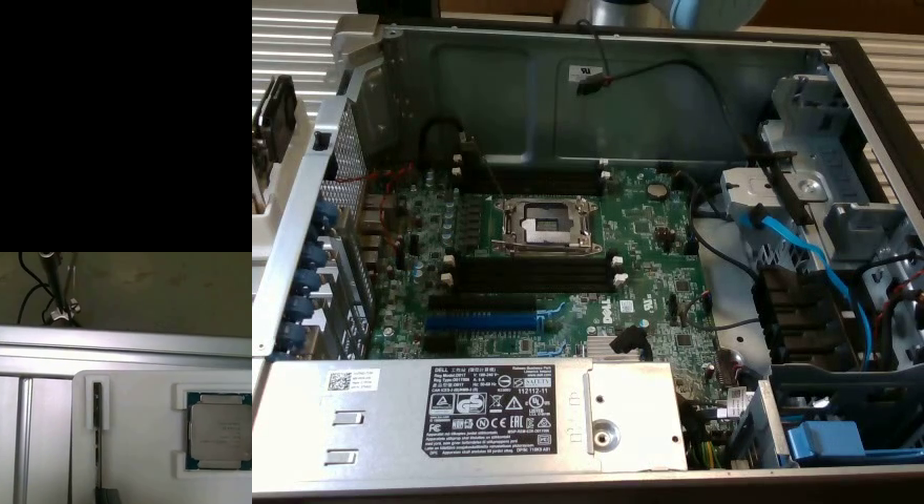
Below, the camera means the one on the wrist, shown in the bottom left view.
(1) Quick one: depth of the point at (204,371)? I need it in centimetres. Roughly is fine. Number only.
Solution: 21
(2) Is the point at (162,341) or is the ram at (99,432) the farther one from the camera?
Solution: point at (162,341)
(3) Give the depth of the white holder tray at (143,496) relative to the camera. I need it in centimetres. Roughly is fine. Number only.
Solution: 20
